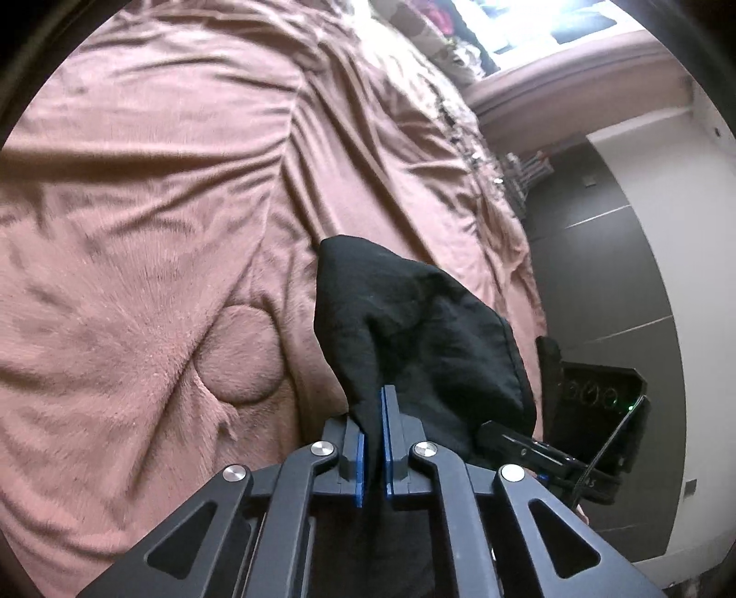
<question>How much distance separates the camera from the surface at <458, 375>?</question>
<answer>14.4 centimetres</answer>
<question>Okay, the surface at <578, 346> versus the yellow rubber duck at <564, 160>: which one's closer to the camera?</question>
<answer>This image doesn't seem to have a yellow rubber duck in it.</answer>
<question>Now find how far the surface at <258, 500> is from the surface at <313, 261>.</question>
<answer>14.6 centimetres</answer>
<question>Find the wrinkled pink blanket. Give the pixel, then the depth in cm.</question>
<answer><184, 184>, 12.2 centimetres</answer>
